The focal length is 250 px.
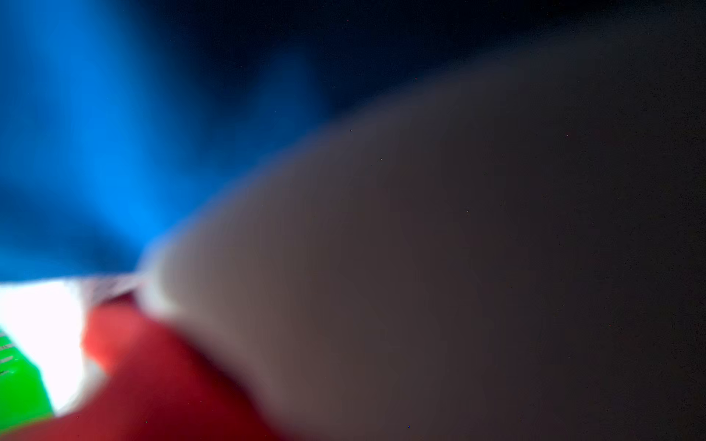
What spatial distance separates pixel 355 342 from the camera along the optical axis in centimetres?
8.5

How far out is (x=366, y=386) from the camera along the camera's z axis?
0.07m

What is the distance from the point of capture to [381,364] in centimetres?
8.3
